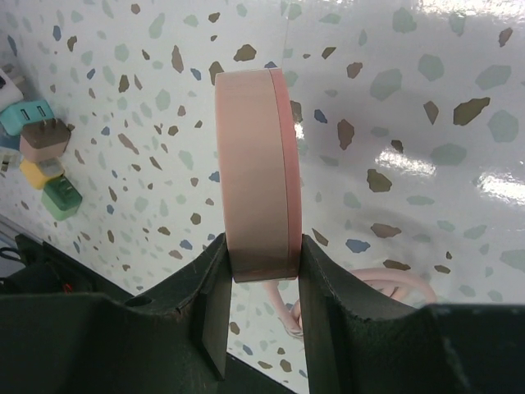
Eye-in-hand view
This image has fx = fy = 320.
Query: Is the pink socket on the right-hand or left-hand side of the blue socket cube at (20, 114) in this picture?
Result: right
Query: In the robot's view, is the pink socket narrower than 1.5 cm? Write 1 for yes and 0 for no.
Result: 0
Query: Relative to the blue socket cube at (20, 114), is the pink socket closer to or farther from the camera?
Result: closer
